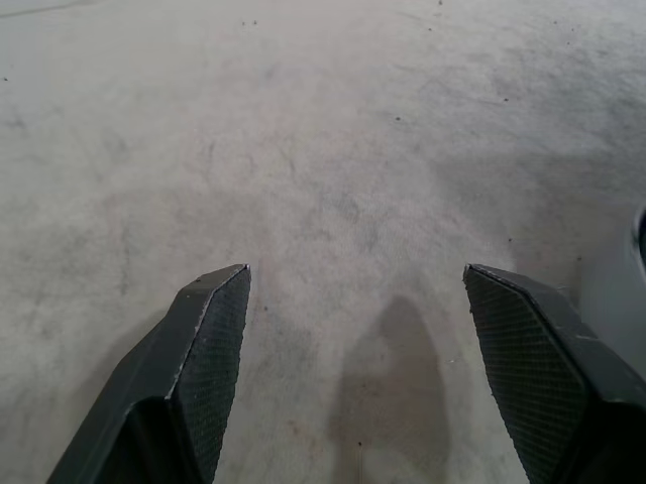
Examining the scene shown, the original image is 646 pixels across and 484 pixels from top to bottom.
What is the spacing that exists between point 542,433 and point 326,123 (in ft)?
0.45

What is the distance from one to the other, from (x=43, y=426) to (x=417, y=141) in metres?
0.15

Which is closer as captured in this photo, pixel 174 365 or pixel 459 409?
pixel 174 365

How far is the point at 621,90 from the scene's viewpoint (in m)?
0.21

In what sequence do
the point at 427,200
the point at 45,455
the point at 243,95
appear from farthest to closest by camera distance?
the point at 243,95 → the point at 427,200 → the point at 45,455

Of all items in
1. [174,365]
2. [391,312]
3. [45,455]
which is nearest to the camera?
[174,365]

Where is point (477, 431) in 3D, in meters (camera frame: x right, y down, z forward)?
(0.037, 0.047, 0.098)

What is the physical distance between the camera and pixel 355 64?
203 mm

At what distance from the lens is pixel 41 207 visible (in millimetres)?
128

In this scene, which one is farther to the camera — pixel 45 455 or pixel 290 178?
pixel 290 178

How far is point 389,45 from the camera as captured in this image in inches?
8.61

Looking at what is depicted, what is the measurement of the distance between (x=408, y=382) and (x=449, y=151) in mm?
101

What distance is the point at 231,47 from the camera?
202 millimetres

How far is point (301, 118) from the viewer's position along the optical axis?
170 millimetres

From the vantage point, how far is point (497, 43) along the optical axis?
0.769ft

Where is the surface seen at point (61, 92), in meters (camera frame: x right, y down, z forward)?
(-0.113, -0.064, 0.166)

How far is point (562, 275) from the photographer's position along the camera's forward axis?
130 mm

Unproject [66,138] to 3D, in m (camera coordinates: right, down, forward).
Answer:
(-0.099, -0.040, 0.149)

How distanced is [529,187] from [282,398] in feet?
0.40

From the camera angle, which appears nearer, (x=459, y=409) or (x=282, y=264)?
(x=459, y=409)

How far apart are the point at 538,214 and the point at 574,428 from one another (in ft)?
0.34

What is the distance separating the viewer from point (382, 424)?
0.317 feet
